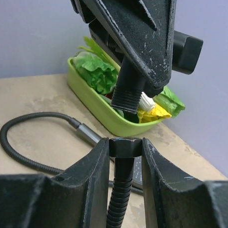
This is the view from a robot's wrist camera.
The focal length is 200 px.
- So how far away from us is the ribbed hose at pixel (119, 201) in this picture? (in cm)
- 14.4 cm
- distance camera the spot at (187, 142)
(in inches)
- 30.3 in
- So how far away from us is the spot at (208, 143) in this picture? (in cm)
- 72.5 cm
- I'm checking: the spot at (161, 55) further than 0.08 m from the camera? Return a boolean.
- true
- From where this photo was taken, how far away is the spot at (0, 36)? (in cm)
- 52.3 cm
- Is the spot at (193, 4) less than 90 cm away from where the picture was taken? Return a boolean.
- true
